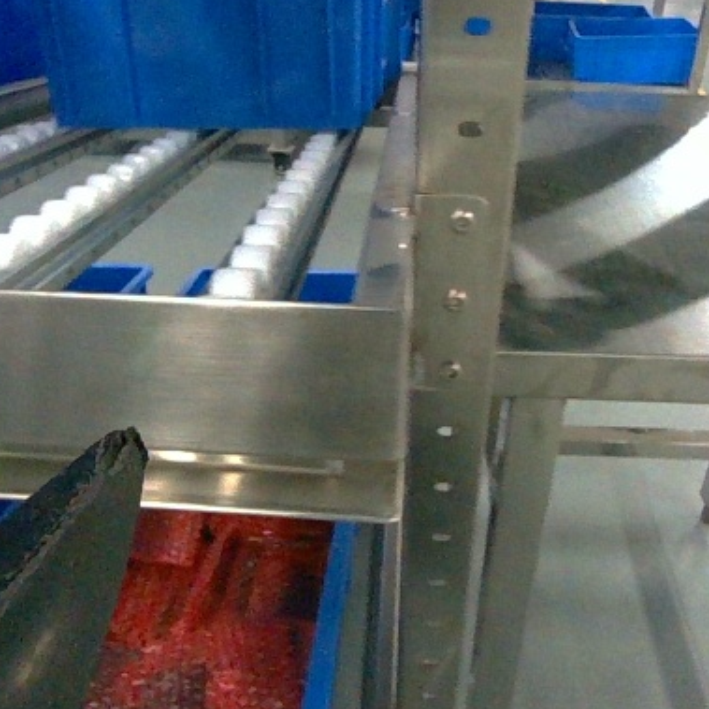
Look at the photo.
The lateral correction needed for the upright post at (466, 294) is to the right.
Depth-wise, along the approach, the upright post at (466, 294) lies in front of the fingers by twenty-eight centimetres.
